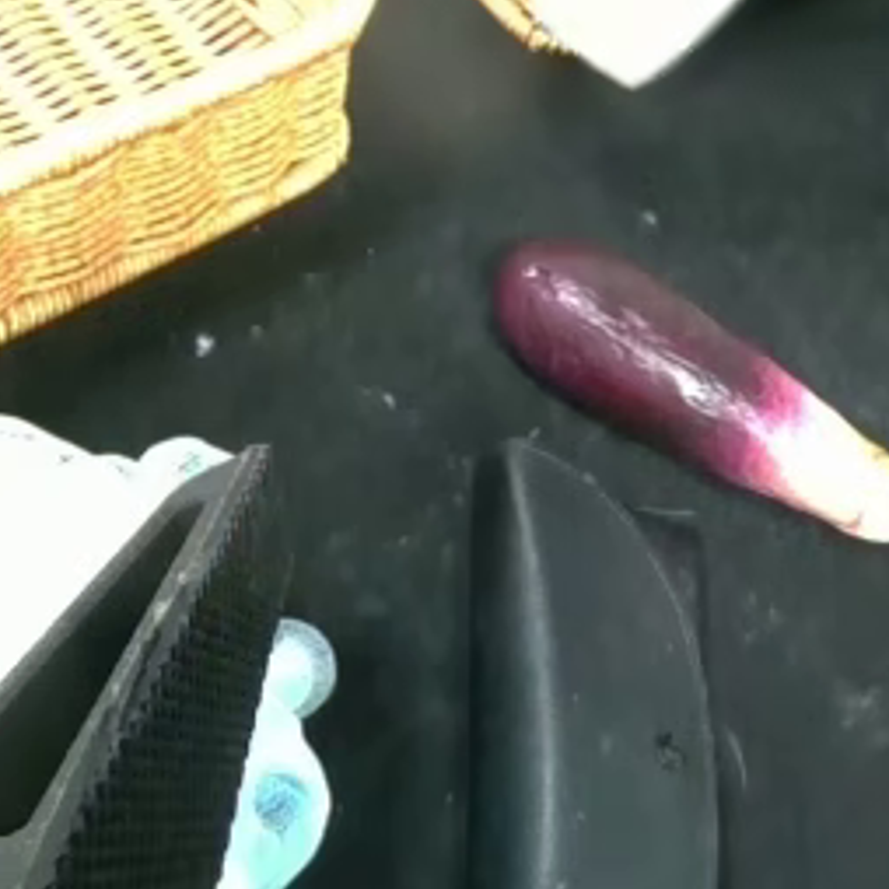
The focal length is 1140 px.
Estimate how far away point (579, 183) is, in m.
0.405
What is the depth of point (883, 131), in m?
0.458
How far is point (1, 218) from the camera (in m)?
0.283
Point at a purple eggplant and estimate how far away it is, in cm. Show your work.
Position in the image: (614, 337)
Endpoints: (699, 464), (758, 353)
Apparent span = sqrt((758 - 699)**2 + (464 - 353)**2) = 126 px
Physical span ~ 4.0 cm
Depth = focal length * physical span / apparent span = 1140 * 4.0 / 126 = 36.2 cm
